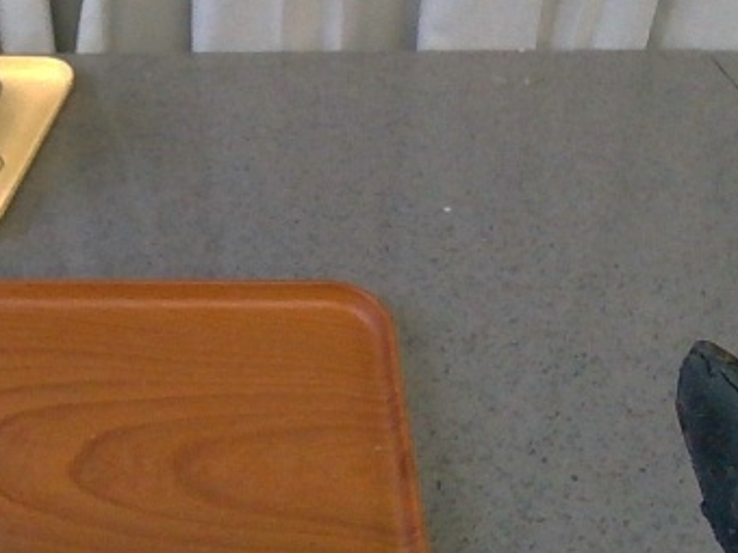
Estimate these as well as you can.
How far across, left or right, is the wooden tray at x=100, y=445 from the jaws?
The side offset from the fingertips to the wooden tray at x=100, y=445 works out to 2.9 inches to the left.
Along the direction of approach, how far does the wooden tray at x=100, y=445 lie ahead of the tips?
The fingertips would come level with the wooden tray at x=100, y=445 after a forward move of 7.6 inches.
